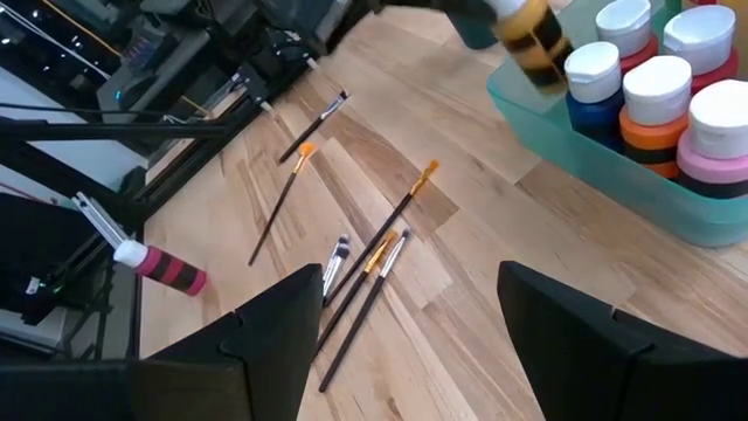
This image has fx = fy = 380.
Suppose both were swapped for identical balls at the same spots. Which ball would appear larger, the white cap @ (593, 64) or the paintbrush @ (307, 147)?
the white cap
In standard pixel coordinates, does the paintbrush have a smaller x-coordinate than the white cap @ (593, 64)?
yes
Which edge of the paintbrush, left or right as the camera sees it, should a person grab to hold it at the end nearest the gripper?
right
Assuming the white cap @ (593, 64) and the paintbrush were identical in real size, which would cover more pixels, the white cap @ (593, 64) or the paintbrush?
the white cap
